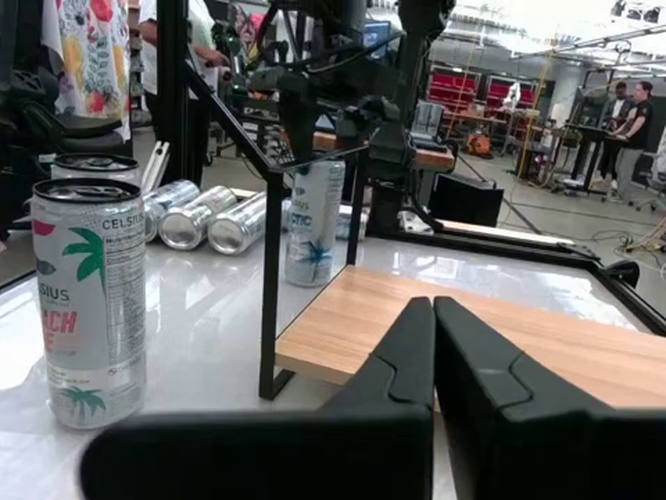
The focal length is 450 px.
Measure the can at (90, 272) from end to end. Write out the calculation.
Physical size ≈ 16.2 cm
Endpoints: (86, 179), (97, 426)
Size in the image = √((97 − 86)² + (426 − 179)²) = 247 px
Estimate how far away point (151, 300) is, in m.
0.461
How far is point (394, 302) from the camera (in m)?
0.446
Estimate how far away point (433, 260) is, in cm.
70.3
